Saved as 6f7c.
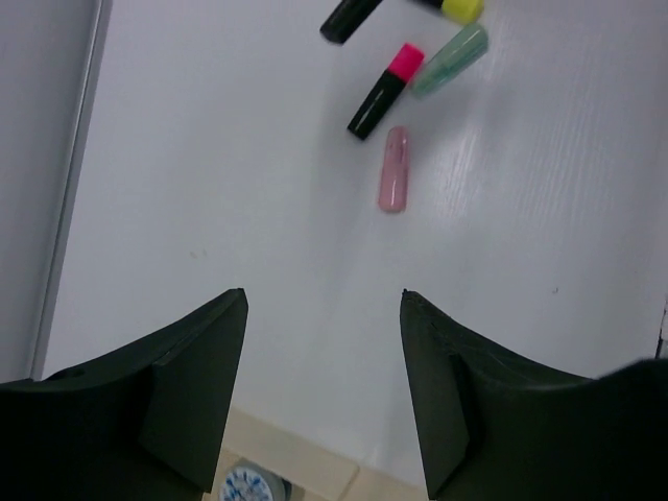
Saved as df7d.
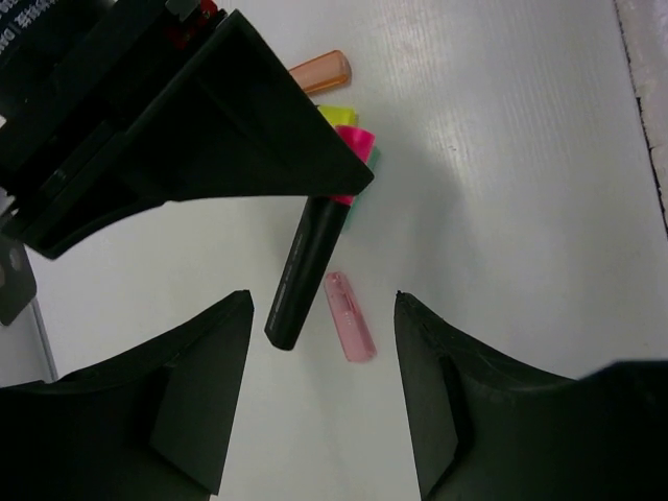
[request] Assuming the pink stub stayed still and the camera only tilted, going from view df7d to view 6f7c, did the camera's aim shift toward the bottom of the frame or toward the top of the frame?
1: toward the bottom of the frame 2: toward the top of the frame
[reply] 1
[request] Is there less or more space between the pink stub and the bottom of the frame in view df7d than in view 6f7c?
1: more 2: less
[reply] 2
